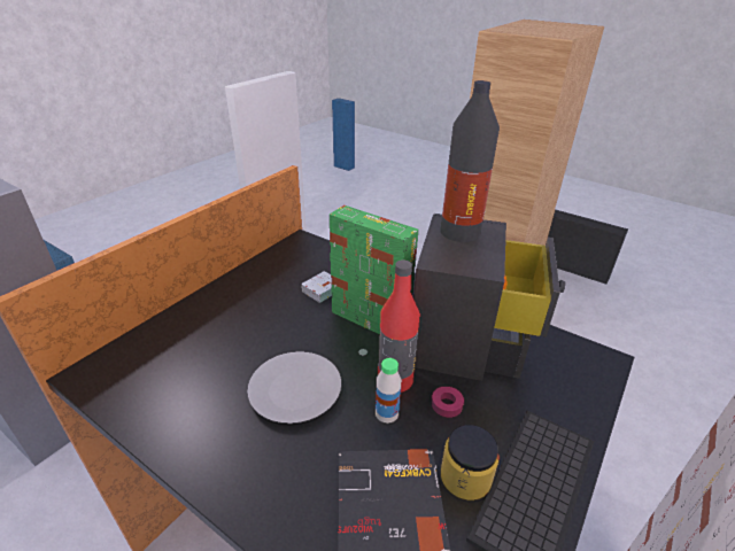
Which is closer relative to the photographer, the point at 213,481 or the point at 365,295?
the point at 213,481

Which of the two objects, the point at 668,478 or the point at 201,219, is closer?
the point at 201,219

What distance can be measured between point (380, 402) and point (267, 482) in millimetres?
248

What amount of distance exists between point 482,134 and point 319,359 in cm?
58.0

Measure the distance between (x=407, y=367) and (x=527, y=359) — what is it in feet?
1.027

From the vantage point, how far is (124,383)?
3.289 ft

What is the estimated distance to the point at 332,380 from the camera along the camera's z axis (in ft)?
3.289

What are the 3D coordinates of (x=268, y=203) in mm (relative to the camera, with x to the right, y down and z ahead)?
(-296, -214, 1398)

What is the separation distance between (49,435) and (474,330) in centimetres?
162.0

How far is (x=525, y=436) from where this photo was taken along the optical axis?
890 millimetres

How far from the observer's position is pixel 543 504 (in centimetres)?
78.1

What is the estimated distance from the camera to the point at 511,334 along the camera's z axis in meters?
1.118

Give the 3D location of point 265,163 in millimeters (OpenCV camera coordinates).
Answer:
(-521, -574, 2401)

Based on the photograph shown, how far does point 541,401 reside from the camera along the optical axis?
3.223 ft

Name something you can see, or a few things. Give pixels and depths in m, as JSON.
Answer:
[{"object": "bottle", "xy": [470, 167], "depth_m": 0.898}, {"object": "box", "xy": [366, 263], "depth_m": 1.053}, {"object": "jar", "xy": [470, 462], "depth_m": 0.756}]

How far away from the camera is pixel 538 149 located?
178.7 cm

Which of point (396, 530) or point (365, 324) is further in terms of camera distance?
point (365, 324)

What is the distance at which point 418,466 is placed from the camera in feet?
2.717
